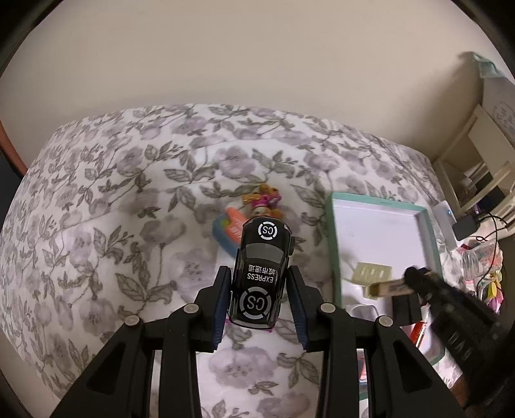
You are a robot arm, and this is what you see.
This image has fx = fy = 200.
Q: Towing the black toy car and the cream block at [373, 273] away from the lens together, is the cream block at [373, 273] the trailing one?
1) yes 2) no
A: 2
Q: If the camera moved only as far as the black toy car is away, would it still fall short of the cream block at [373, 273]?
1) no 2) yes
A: 2
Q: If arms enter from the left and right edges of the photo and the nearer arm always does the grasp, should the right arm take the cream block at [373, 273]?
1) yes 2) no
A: 1
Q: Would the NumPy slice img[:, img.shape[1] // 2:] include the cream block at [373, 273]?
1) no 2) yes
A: 2
